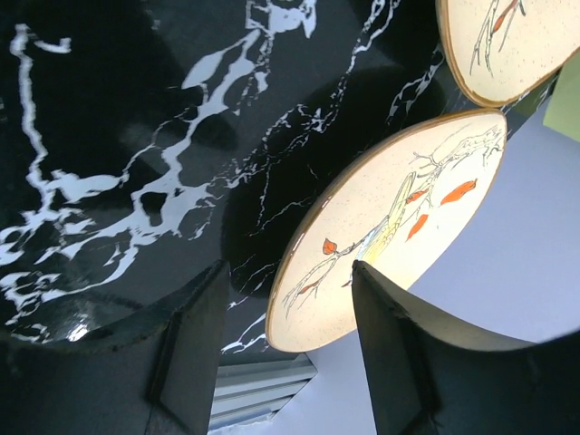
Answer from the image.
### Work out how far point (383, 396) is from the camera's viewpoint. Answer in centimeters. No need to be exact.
Around 10 centimeters.

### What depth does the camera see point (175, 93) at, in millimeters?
Maybe 113 millimeters.

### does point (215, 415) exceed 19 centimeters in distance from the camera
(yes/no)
Yes.

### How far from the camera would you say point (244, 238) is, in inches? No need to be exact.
It's roughly 7 inches from the lens.

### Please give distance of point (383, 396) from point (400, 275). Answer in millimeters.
Somewhere around 204 millimeters.

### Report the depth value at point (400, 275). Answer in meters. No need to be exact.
0.29 meters.

